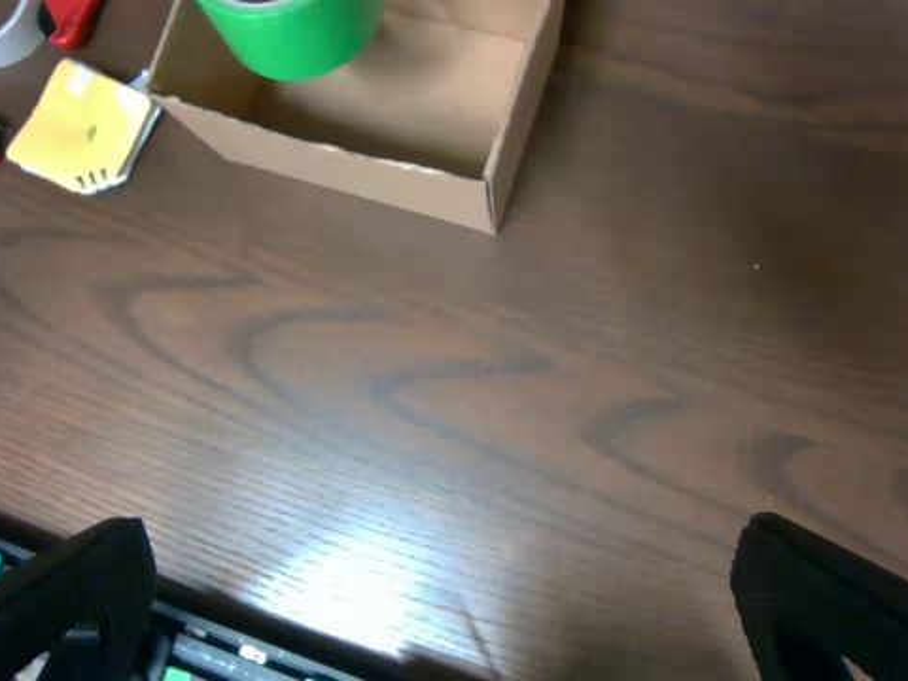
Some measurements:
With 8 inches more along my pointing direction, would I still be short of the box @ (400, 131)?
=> Yep.
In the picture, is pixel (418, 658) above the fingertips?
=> Nope.
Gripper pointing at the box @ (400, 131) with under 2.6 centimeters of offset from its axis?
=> Nope.
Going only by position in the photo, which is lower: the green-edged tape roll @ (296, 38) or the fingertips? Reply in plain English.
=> The fingertips are lower in the photo.
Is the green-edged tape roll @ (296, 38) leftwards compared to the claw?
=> Yep.
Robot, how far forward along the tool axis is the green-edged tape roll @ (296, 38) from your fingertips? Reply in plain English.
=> Measured along the approach axis, the fingertips are short of the green-edged tape roll @ (296, 38) by 9.1 inches.
